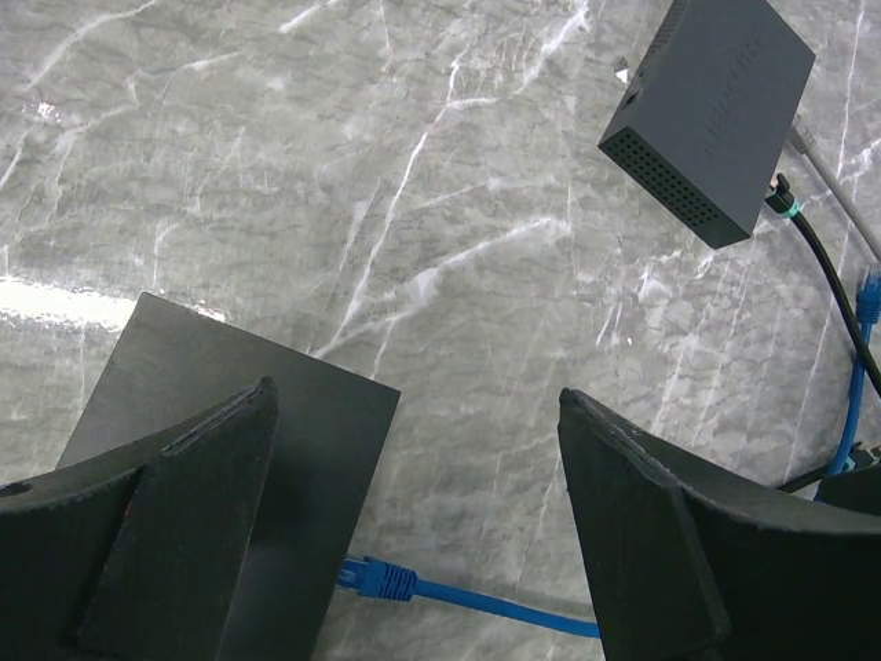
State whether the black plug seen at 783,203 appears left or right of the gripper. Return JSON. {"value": "right"}
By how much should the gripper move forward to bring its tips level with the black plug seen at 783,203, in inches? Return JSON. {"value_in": 7.7}
